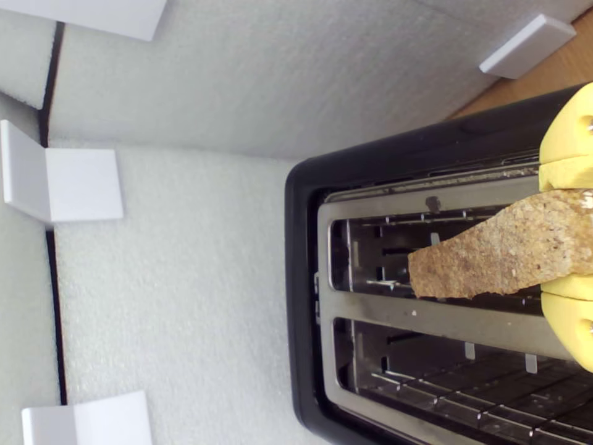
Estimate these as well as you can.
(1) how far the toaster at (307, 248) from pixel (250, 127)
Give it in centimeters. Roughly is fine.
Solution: 19 cm
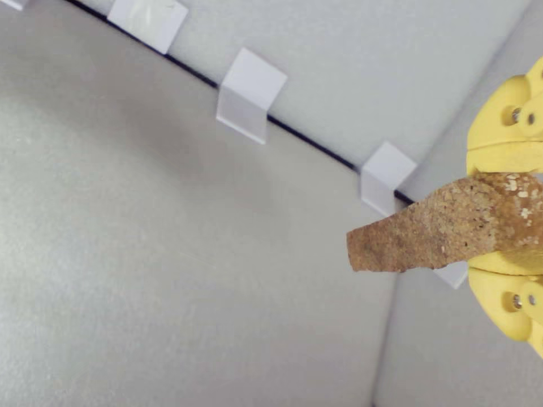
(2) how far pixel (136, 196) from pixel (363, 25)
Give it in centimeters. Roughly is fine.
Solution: 35 cm
